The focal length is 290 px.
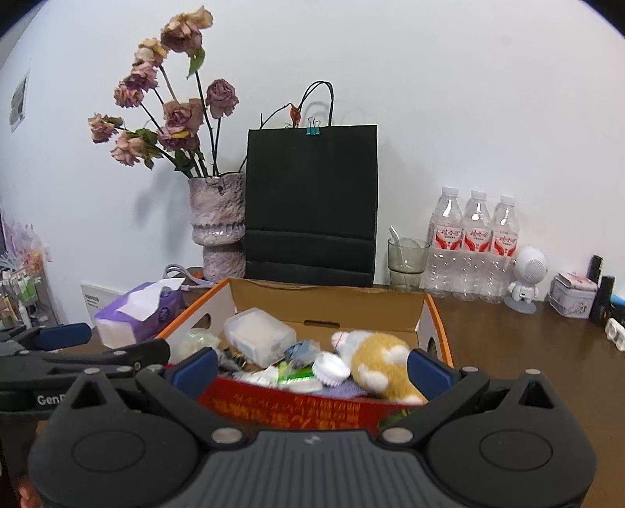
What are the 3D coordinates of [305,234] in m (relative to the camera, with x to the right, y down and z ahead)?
(-0.016, -0.088, 0.539)

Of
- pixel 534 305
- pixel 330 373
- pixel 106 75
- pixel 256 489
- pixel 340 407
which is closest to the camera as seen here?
pixel 256 489

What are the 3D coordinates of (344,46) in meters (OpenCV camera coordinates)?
(0.066, -0.502, 0.466)

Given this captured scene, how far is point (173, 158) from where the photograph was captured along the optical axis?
533mm

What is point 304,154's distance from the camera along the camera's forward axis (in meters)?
0.496

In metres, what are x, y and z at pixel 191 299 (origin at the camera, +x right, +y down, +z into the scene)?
(-0.252, 0.037, 0.566)

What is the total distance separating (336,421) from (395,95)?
0.582 metres

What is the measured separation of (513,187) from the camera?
1.590 ft

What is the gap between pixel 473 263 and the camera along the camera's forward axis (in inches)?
20.70

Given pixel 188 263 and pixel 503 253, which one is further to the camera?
pixel 188 263

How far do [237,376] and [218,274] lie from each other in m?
0.355

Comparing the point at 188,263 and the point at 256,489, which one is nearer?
the point at 256,489

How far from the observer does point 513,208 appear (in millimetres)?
475

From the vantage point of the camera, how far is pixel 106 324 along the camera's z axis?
361mm

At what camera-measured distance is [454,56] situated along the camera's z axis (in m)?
0.411

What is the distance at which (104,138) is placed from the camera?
0.478 m

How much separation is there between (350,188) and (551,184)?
1.511 ft

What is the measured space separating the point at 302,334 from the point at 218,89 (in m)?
0.449

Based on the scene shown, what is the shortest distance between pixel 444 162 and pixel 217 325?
0.530 m

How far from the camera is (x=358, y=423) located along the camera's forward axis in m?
0.245

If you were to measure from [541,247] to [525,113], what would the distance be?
0.302m

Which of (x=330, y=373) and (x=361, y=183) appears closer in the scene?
(x=330, y=373)

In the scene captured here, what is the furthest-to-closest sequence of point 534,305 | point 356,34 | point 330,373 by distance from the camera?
point 534,305 > point 356,34 > point 330,373
